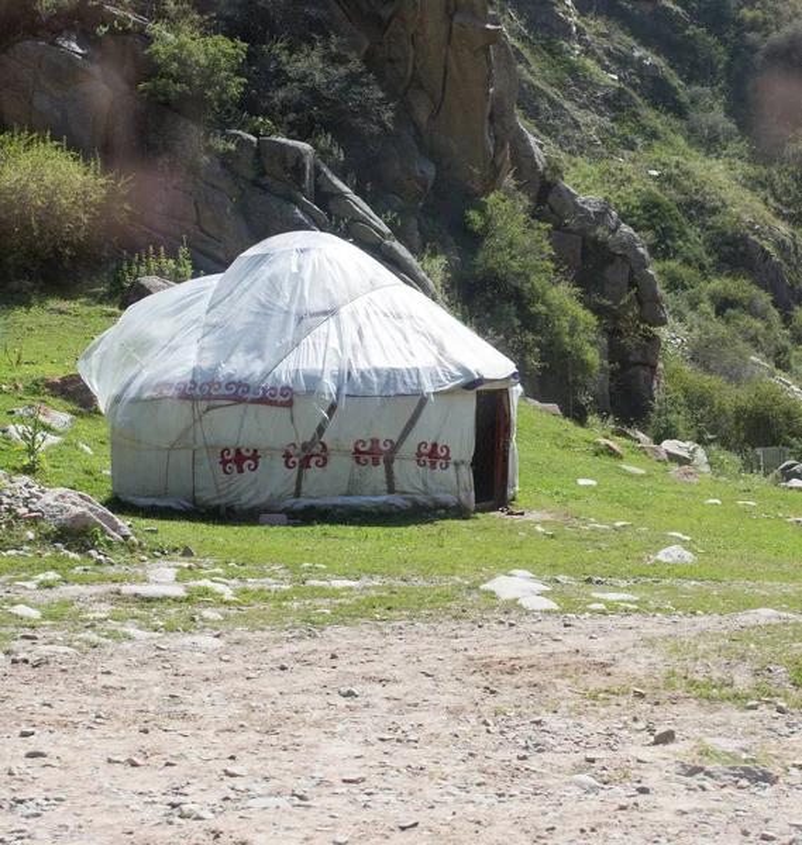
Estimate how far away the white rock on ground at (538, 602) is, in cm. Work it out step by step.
Opposite edges: (517, 603), (555, 603)
True span ≈ 30.1 cm
Apparent span = 555 - 517 = 38 px
Focal length ≈ 1170 px
Distance = focal length × true span / apparent span = 1170 × 30.1 / 38 = 926.8 cm
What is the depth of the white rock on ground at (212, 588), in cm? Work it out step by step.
Opposite edges: (191, 581), (237, 599)
True span ≈ 38.1 cm
Apparent span = √((237 - 191)² + (599 - 581)²) = 49 px
Distance = focal length × true span / apparent span = 1170 × 38.1 / 49 = 909.7 cm
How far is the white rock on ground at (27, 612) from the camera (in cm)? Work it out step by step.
Opposite edges: (9, 608), (41, 616)
True span ≈ 21.2 cm
Apparent span = √((41 - 9)² + (616 - 608)²) = 33 px
Distance = focal length × true span / apparent span = 1170 × 21.2 / 33 = 751.6 cm
